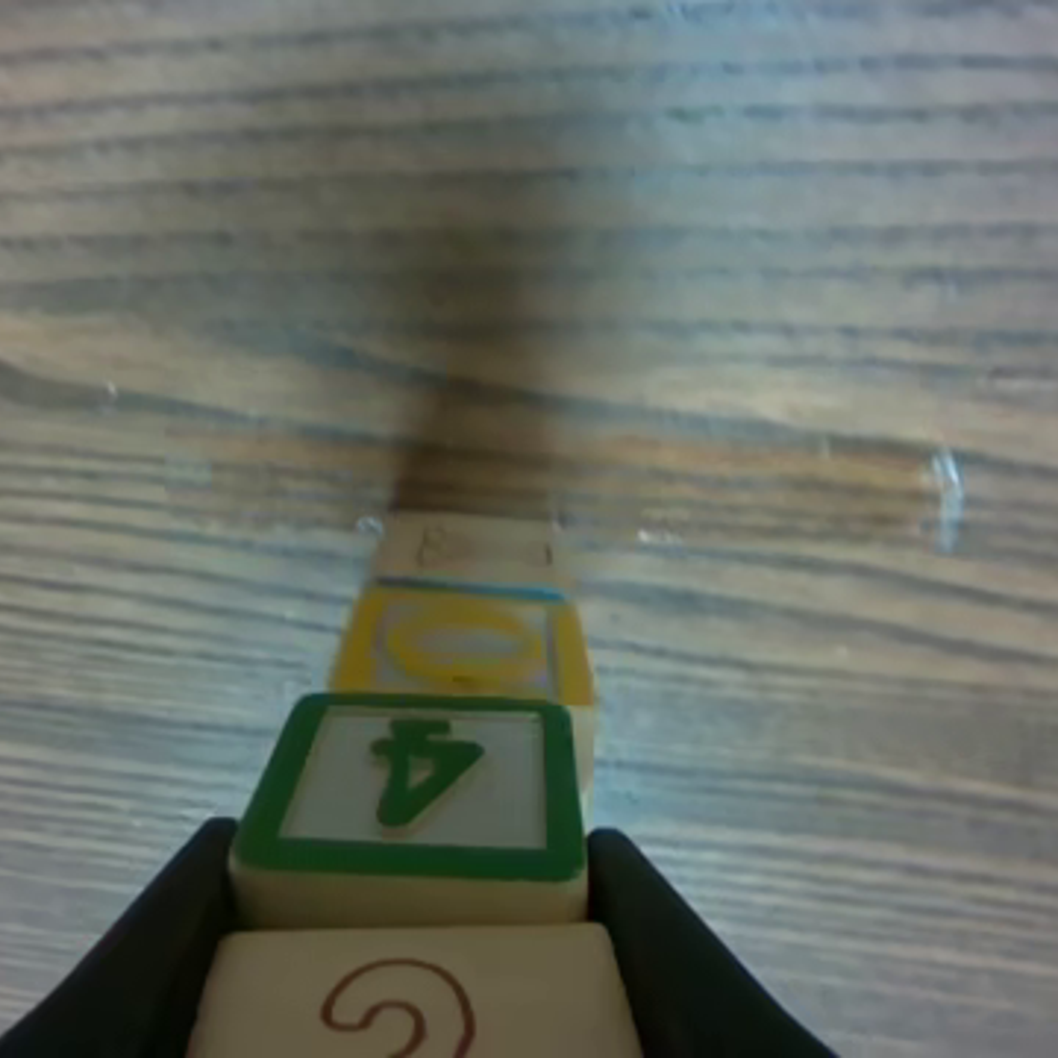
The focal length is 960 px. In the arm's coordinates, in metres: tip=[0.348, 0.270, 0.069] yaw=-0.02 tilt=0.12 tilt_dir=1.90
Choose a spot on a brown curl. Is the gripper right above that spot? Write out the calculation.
Brown curl: pixel (407, 997)
Spot straight below the gripper: (464, 593)
Offset right in the picture ≈ -0.001 m
Offset up in the picture ≈ 0.007 m (measured in the arm's xy plane; from this camera angle, the point appears below the landing spot)
Picture right, in the arm's axes = (cos(yaw), sin(yaw)) = (cos(-0.02), sin(-0.02)) = (1.000, -0.020)
Picture up, in the arm's axes = (-sin(yaw), cos(yaw)) = (0.020, 1.000)
Move = offset right × picture right + offset up × picture up = -0.001 × (1.000, -0.020) + 0.007 × (0.020, 1.000) = (-0.001, 0.007) m
Target = tip + move = (0.348, 0.270) + (-0.001, 0.007) = (0.347, 0.277) m
Distance to move = √((-0.001)² + 0.007²) = 0.007 m
Lined up (within 0.02 m)? 0.007 < 0.02, so yes
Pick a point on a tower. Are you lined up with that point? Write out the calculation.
Tower: pixel (459, 639)
Spot straight below the gripper: (464, 593)
Offset right in the picture ≈ 0.001 m
Offset up in the picture ≈ 0.008 m (measured in the arm's xy plane; from this camera angle, the point appears below the landing spot)
Picture right, in the arm's axes = (cos(yaw), sin(yaw)) = (cos(-0.02), sin(-0.02)) = (1.000, -0.020)
Picture up, in the arm's axes = (-sin(yaw), cos(yaw)) = (0.020, 1.000)
Move = offset right × picture right + offset up × picture up = 0.001 × (1.000, -0.020) + 0.008 × (0.020, 1.000) = (0.001, 0.008) m
Target = tip + move = (0.348, 0.270) + (0.001, 0.008) = (0.349, 0.278) m
Distance to move = √(0.001² + 0.008²) = 0.008 m
Lined up (within 0.02 m)? 0.008 < 0.02, so yes
